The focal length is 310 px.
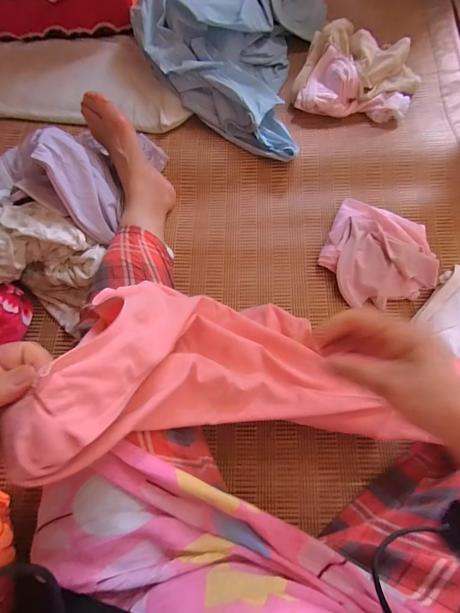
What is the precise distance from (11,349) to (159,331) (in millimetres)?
133

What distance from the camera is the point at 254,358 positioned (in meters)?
0.410

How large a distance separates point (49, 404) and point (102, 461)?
0.441 feet

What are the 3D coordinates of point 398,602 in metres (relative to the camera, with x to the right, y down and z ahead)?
(0.149, 0.261, 0.273)

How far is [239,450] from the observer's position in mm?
436

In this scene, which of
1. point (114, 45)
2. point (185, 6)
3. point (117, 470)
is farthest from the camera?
point (114, 45)

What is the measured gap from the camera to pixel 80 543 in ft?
0.924

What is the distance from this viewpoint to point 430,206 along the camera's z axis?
53.4 centimetres

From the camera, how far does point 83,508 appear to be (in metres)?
0.289

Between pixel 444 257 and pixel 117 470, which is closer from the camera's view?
pixel 117 470

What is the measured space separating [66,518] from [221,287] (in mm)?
350

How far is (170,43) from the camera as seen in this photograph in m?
0.562

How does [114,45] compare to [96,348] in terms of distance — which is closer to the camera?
[96,348]

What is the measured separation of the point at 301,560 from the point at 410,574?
0.461 feet

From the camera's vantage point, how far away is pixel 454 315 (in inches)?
18.13

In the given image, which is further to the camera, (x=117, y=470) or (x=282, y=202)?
(x=282, y=202)

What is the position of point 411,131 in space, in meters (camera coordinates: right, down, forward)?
(0.335, -0.322, 0.572)

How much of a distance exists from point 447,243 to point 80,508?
0.624m

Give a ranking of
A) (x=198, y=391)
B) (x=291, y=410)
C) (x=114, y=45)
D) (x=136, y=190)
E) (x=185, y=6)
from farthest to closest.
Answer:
1. (x=114, y=45)
2. (x=185, y=6)
3. (x=136, y=190)
4. (x=291, y=410)
5. (x=198, y=391)

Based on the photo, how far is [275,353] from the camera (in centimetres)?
42.1

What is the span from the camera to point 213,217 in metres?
0.555

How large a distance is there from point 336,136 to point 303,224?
19.1 cm

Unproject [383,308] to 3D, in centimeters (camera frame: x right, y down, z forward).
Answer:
(24.2, 0.3, 48.8)
